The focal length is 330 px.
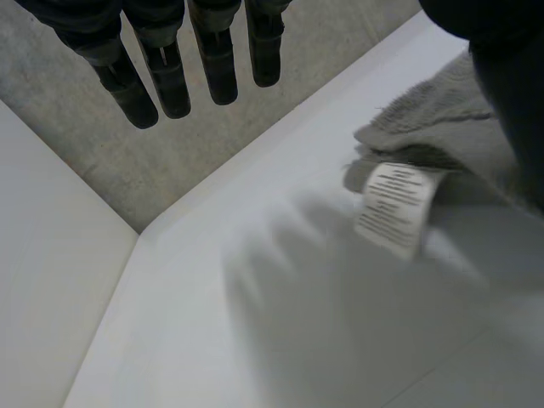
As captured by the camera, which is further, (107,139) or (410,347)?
(107,139)

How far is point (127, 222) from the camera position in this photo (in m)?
0.61

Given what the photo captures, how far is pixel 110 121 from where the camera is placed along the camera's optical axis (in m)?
0.56

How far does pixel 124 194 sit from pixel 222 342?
1.576ft

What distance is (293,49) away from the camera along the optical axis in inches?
22.92

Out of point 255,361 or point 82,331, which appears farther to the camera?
point 82,331

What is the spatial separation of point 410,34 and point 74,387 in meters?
0.61

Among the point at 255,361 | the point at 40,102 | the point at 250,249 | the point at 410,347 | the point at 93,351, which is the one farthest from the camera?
the point at 40,102

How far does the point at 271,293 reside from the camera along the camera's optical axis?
0.20 metres

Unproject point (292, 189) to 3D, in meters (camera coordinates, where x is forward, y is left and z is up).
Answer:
(0.306, -0.018, 0.015)

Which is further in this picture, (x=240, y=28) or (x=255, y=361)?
(x=240, y=28)

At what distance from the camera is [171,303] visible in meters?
0.28

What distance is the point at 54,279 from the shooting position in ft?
1.20

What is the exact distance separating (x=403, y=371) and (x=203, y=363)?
117 mm

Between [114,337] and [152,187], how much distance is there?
1.126 feet

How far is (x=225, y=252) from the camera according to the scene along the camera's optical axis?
0.29 metres

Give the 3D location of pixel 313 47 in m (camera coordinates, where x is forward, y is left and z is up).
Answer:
(0.588, -0.071, 0.283)

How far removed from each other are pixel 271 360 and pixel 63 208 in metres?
0.43

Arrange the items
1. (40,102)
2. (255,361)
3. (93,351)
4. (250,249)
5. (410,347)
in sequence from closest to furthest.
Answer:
(410,347) < (255,361) < (250,249) < (93,351) < (40,102)

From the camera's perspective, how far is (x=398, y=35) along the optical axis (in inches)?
21.85

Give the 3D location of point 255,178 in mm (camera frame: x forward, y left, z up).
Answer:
(406, 21, 34)

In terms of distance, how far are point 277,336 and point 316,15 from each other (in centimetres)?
57.0

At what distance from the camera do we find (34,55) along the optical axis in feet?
1.67
